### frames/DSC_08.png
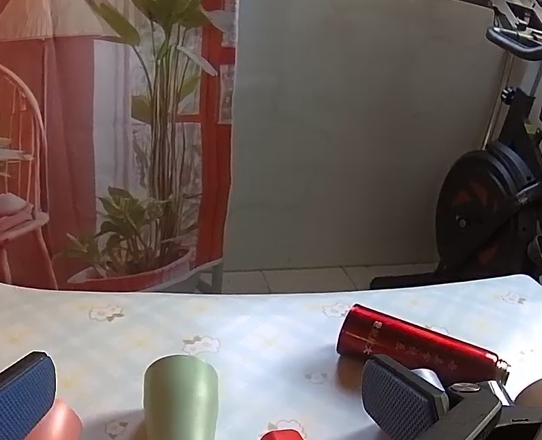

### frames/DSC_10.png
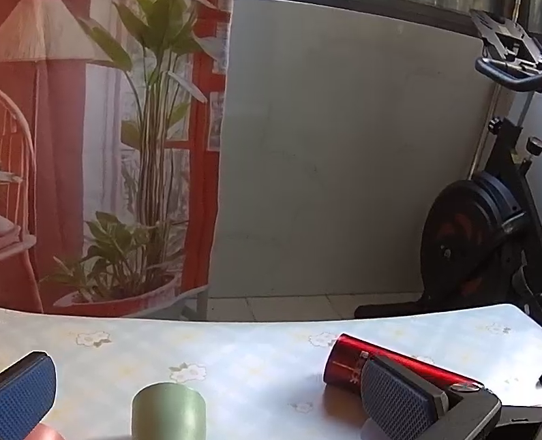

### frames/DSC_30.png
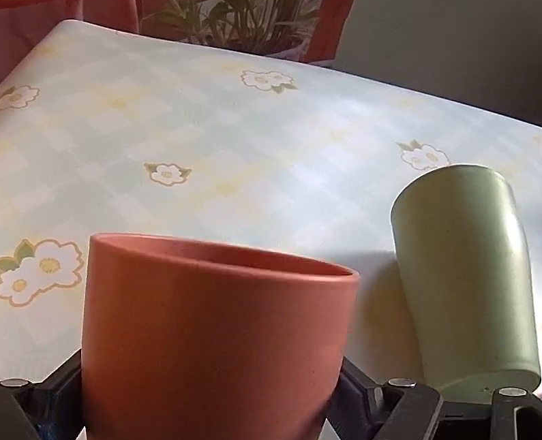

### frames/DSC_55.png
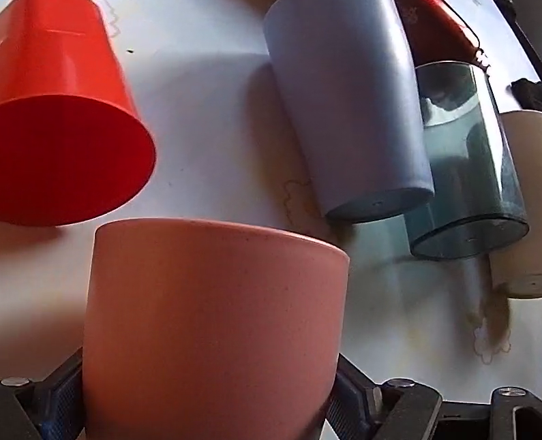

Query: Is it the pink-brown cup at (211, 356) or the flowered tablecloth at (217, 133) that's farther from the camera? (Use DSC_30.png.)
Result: The flowered tablecloth.
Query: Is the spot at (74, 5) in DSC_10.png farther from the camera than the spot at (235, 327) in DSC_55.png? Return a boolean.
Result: True
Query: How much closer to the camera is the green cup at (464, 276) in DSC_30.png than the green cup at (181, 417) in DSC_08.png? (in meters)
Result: 0.18 metres.
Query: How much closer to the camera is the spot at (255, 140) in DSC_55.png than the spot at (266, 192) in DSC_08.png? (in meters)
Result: 1.36 metres.
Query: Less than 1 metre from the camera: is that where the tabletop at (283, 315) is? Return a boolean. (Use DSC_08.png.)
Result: True
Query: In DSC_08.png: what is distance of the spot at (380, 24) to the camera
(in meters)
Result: 1.45 metres.
